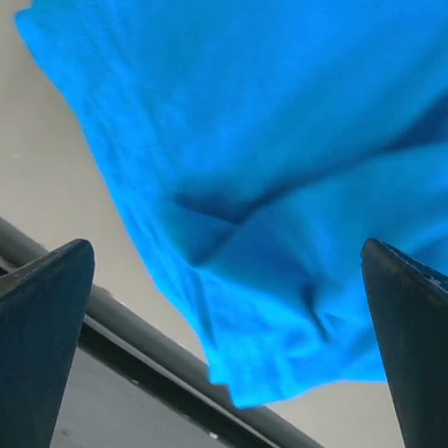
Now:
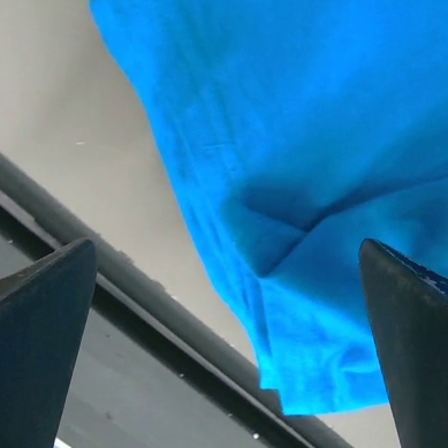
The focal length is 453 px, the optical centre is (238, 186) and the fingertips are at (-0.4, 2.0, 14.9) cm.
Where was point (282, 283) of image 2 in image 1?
[217, 274]
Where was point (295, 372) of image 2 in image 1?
[241, 363]
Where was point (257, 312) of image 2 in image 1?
[200, 307]
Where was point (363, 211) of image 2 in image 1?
[287, 201]
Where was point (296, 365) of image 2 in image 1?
[241, 356]
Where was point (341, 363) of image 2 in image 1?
[283, 350]
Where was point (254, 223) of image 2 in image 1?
[187, 220]
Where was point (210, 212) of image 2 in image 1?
[147, 213]
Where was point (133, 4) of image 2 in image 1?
[56, 18]
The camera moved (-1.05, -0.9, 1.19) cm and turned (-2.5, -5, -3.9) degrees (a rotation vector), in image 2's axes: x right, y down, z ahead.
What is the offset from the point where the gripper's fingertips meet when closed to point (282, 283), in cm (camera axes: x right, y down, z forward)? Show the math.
In image 1: (217, 274)
Lens distortion: small
Without the rotation = (217, 274) rotated by (2.5, 5, 3.9) degrees = (251, 253)
Shift in x = 251 - 282 = -31 px
Pixels from centre = 251 - 238 = 13 px
Depth = (focal length · move right - pixels from centre · move ahead) / shift = (453 · (-1.05) - 13 · 1.19) / (-31) = (-475.65 - 15.47) / (-31) = -491.12 / (-31) = 15.8 cm
Right of the camera = (x - centre x) · depth / focal length = (282 - 238) · 15.8 / 453 = 1.5 cm
Down from the camera = (y - centre y) · depth / focal length = (283 - 186) · 15.8 / 453 = 3.4 cm
Offset = (right, down, depth) - fingertips = (1.5, 3.4, 15.8) - (-0.4, 2.0, 14.9) = (1.9, 1.4, 0.9) cm
Between the fingers? maybe
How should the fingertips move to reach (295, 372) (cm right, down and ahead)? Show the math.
In image 1: (241, 363)
Lens distortion: small
Without the rotation = (241, 363) rotated by (2.5, 5, 3.9) degrees = (269, 342)
Shift in y = 342 - 372 = -30 px
Pixels from centre = 342 - 186 = 156 px
Depth = (focal length · move down - pixels from centre · move ahead) / shift = (453 · (-0.9) - 156 · 1.19) / (-30) = (-407.7 - 185.64) / (-30) = -593.34 / (-30) = 19.8 cm
Right of the camera = (x - centre x) · depth / focal length = (295 - 238) · 19.8 / 453 = 2.5 cm
Down from the camera = (y - centre y) · depth / focal length = (372 - 186) · 19.8 / 453 = 8.1 cm
Offset = (right, down, depth) - fingertips = (2.5, 8.1, 19.8) - (-0.4, 2.0, 14.9) = (2.9, 6.1, 4.9) cm
Between the fingers? no
